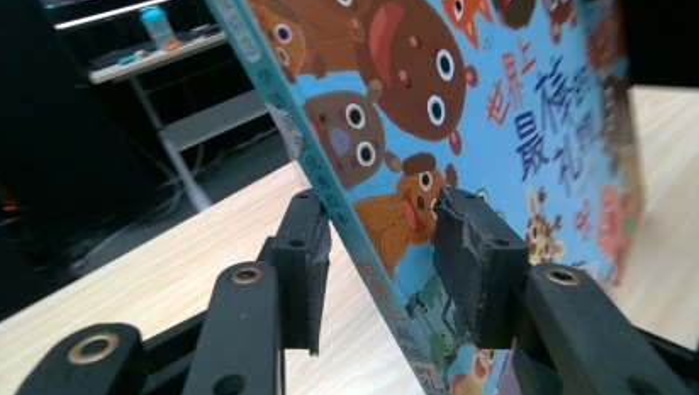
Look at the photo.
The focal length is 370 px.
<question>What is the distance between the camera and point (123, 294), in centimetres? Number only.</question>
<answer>38.5</answer>
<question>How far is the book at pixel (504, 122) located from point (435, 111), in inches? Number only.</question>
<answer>2.0</answer>
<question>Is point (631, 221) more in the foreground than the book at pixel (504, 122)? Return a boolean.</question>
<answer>False</answer>
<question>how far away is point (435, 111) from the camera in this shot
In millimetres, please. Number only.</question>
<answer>105</answer>
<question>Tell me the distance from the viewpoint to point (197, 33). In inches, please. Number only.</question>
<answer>66.4</answer>
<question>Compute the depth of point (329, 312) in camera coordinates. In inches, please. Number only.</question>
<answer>11.7</answer>
